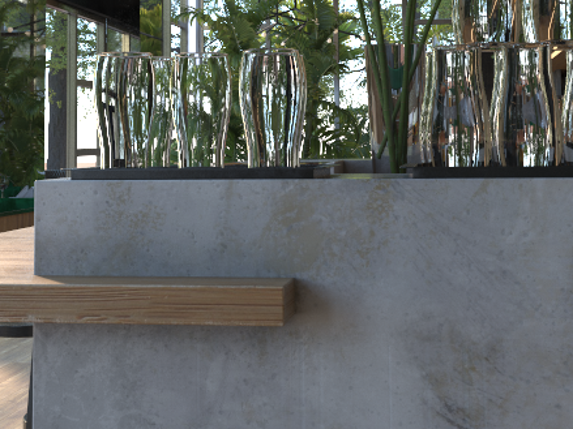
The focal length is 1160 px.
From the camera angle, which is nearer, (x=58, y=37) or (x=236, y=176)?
(x=236, y=176)

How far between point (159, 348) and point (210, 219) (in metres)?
0.22

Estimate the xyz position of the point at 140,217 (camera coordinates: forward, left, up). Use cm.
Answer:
(185, 23, 0)

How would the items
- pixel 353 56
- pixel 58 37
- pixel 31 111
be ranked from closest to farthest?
1. pixel 31 111
2. pixel 58 37
3. pixel 353 56

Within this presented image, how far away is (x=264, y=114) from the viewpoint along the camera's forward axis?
1840 millimetres

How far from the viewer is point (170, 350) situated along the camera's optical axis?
73.1 inches

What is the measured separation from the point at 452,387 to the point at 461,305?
0.12m

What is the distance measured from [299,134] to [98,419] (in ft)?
1.85

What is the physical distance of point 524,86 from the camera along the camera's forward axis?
1.81 m

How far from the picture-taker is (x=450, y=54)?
1.83 meters

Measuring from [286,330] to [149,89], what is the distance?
1.47 ft

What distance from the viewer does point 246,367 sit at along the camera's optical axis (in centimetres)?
184

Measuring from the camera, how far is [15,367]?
679cm

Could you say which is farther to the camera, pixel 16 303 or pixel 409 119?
pixel 409 119

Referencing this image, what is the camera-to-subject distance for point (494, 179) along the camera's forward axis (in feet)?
5.82

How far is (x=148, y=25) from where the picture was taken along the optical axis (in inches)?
494

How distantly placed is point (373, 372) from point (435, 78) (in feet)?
1.53

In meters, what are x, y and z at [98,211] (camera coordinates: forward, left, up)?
(1.86, 0.30, 0.00)

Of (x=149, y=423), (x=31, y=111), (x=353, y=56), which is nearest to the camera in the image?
(x=149, y=423)

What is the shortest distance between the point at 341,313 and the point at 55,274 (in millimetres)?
459

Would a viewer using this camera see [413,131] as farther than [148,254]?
Yes

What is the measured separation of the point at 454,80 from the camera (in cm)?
183

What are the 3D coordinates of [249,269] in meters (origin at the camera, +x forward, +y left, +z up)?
(1.83, 0.06, -0.08)
